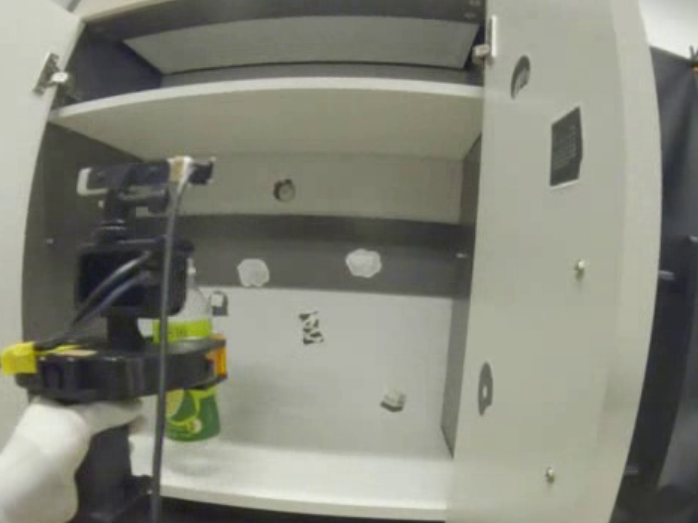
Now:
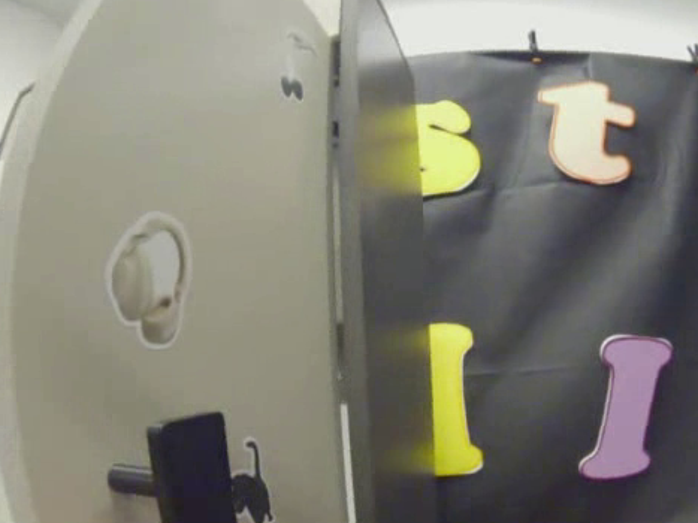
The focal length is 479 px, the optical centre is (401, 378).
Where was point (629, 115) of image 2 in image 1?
hidden
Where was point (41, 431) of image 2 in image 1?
[609, 221]
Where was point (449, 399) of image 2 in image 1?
hidden
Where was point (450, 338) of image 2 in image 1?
hidden
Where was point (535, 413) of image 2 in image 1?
hidden
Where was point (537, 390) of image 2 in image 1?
hidden
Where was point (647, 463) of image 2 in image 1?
hidden
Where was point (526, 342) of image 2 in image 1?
hidden
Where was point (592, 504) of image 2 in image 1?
hidden
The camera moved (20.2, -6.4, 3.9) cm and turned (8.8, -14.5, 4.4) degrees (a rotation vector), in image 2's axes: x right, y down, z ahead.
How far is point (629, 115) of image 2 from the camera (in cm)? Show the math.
Match in image 1: hidden, so can't triangulate
Depth by eye ≈ 69.2 cm
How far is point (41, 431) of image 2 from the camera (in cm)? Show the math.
Match in image 1: (609, 221)
Lens distortion: too large to triangulate
Depth by eye ≈ 9.9 cm
